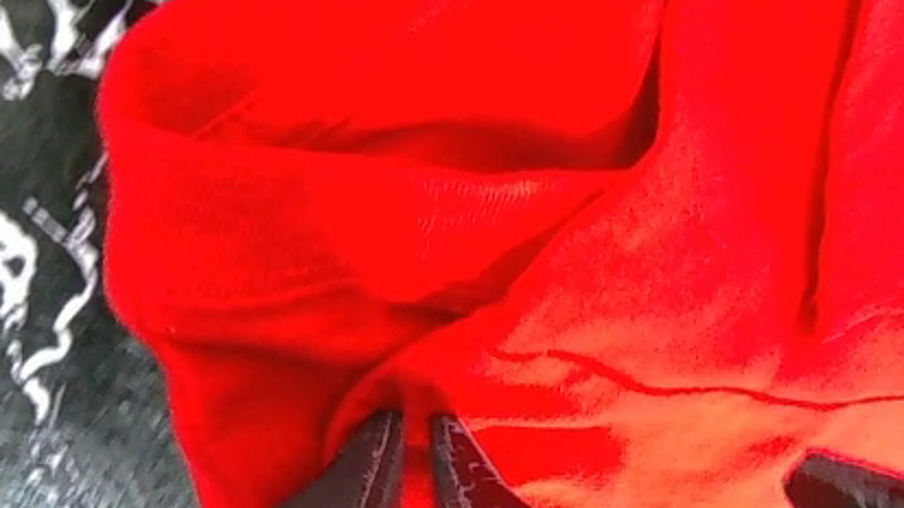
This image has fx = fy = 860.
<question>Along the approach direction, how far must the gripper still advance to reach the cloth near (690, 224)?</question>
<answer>Roughly 24mm.</answer>
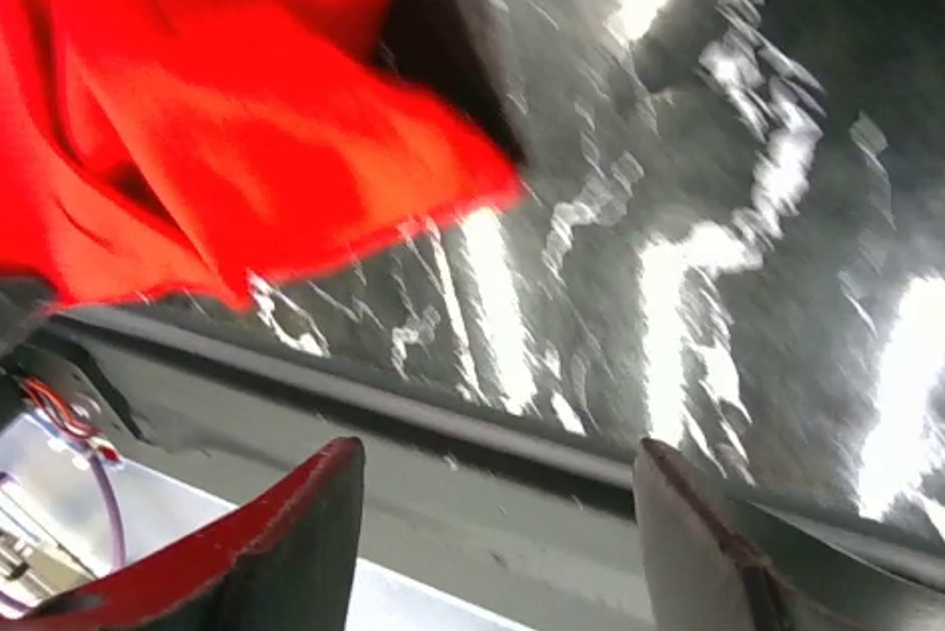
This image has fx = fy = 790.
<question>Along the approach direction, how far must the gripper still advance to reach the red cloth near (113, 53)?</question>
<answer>Roughly 65mm.</answer>
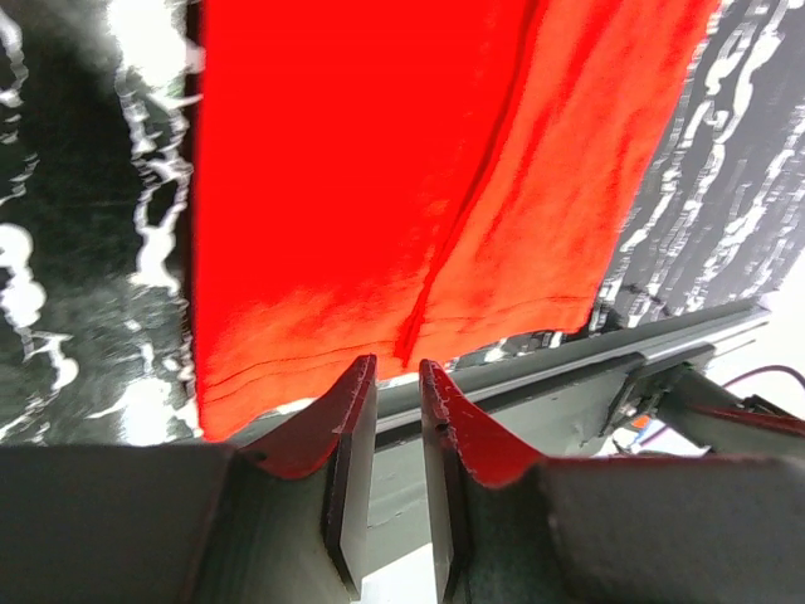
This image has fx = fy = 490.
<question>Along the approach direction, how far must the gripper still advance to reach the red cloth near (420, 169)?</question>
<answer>Roughly 68mm.</answer>
